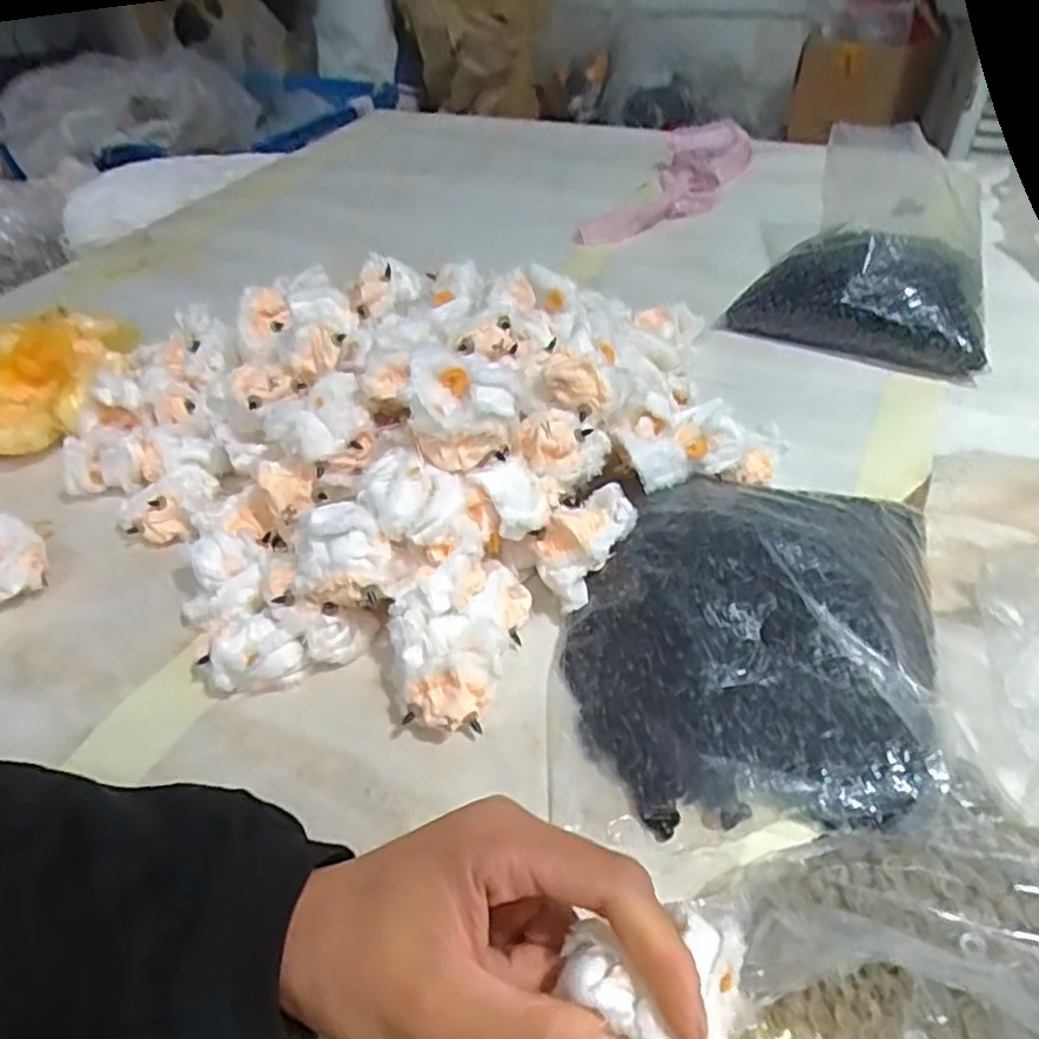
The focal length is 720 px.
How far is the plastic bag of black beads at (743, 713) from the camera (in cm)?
37.3
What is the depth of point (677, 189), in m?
0.819
